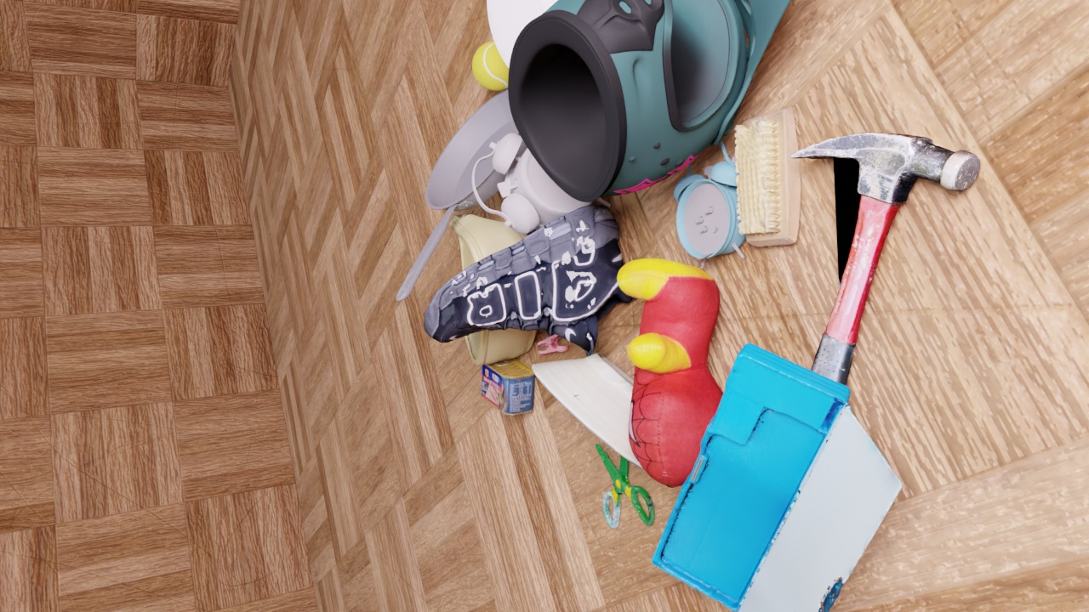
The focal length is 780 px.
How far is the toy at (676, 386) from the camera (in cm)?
74.2
